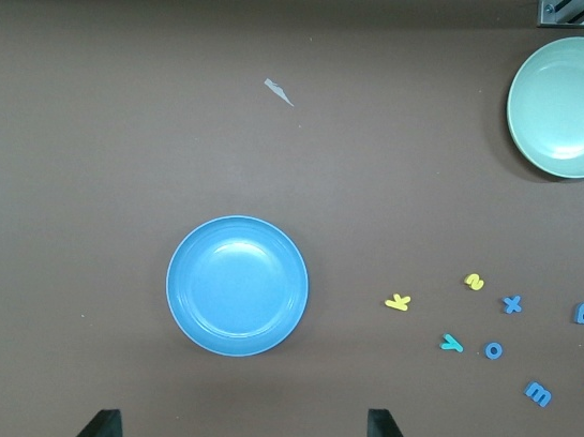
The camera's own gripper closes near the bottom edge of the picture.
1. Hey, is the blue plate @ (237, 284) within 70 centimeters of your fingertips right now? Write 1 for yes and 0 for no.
1
